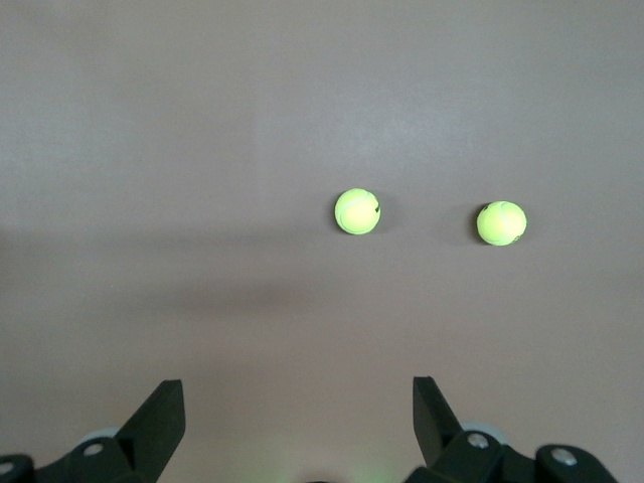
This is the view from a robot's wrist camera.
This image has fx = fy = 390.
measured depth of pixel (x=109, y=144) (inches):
23.4
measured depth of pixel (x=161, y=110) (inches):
23.0
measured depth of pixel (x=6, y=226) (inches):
24.2
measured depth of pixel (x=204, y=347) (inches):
25.5
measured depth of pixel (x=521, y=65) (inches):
22.5
